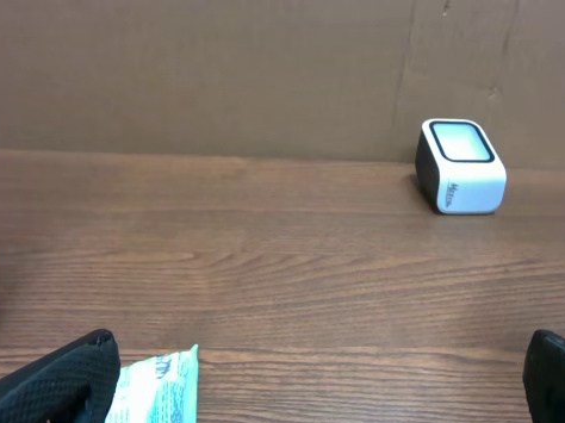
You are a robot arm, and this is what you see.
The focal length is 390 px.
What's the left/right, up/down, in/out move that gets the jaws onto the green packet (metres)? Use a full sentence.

In the end effector's own frame, reaching the green packet takes a move of 0.095 metres left, 0.124 metres down and 0.089 metres forward.

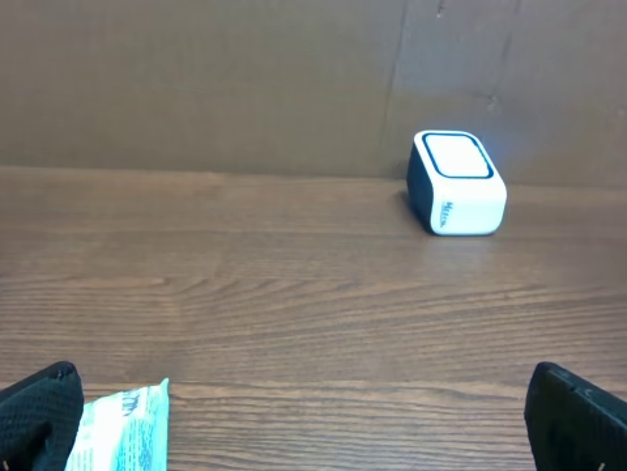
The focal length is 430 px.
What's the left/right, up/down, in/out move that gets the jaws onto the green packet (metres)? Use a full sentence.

In the end effector's own frame, reaching the green packet takes a move of 0.094 metres left, 0.124 metres down and 0.088 metres forward.

